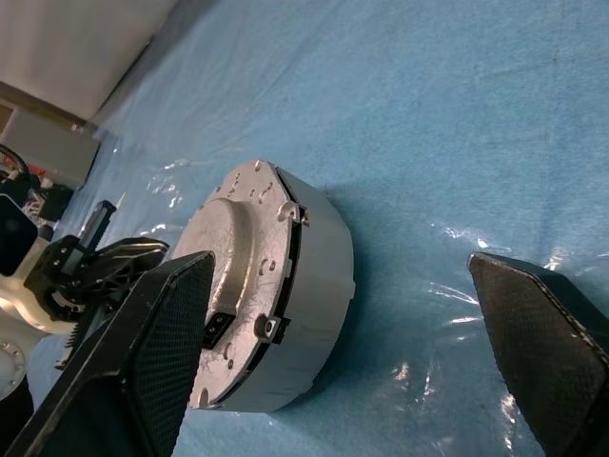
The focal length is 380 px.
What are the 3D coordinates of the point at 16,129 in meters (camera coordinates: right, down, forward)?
(-0.598, -0.215, 0.776)

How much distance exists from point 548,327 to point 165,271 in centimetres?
7.6

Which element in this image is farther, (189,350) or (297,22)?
(297,22)

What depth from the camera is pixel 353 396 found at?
0.415 ft

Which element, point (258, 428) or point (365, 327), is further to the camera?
point (258, 428)

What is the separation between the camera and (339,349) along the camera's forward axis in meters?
0.14

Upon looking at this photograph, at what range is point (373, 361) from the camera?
0.411ft

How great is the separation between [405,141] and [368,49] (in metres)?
0.07

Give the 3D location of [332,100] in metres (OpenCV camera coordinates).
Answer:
(0.016, -0.067, 0.191)

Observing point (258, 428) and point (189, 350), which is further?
point (258, 428)

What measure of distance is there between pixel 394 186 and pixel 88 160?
88.5cm

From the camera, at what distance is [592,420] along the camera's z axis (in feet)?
0.20

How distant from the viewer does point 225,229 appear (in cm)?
13.2

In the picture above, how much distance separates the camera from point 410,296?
0.12m

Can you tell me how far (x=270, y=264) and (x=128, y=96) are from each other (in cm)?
67.5

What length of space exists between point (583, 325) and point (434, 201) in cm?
7.0

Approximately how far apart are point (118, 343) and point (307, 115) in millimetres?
168

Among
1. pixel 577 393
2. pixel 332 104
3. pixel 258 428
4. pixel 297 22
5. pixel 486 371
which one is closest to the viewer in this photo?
pixel 577 393

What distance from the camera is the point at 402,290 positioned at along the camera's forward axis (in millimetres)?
126

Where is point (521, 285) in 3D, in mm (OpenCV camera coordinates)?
(45, 11, 77)

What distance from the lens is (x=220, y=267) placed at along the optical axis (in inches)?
4.92

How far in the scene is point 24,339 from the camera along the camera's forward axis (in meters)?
0.29

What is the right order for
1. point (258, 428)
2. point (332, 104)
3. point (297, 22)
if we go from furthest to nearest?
point (297, 22) > point (332, 104) > point (258, 428)
